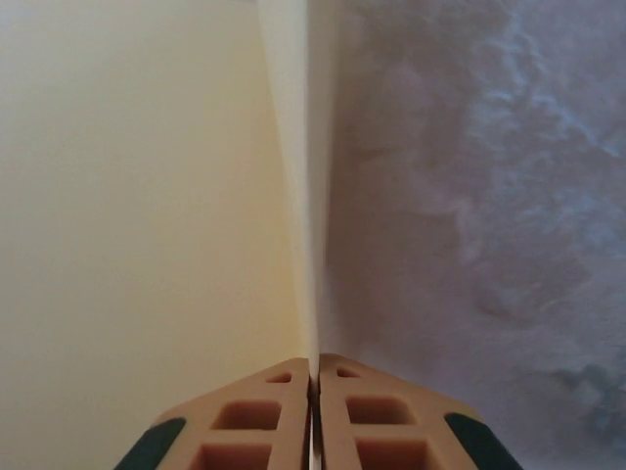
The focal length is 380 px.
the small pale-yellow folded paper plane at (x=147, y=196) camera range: 129 mm
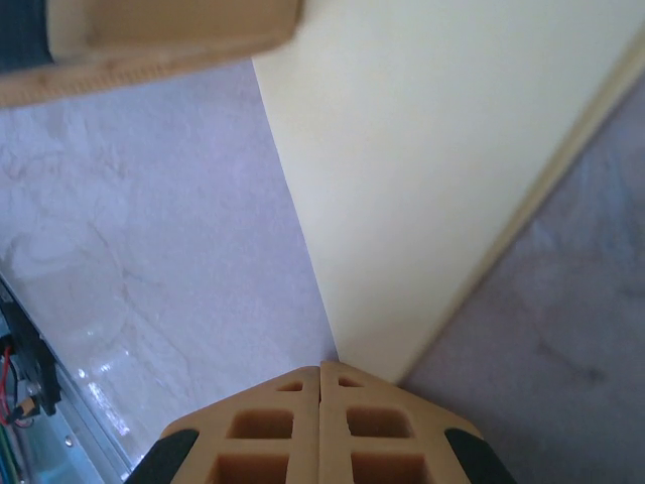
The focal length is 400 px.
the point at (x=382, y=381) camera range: 82 mm
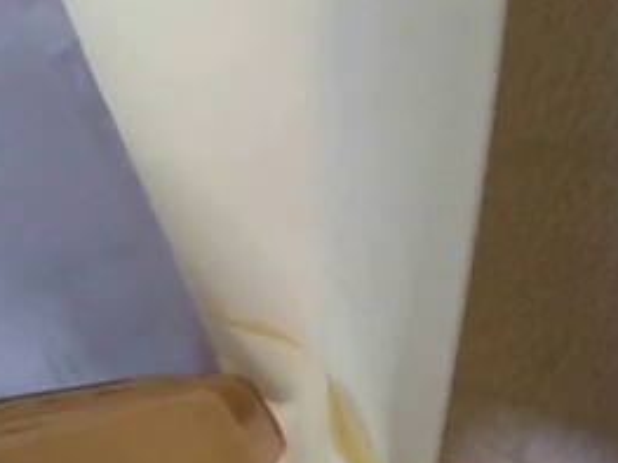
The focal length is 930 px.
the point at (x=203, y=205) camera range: 145 mm
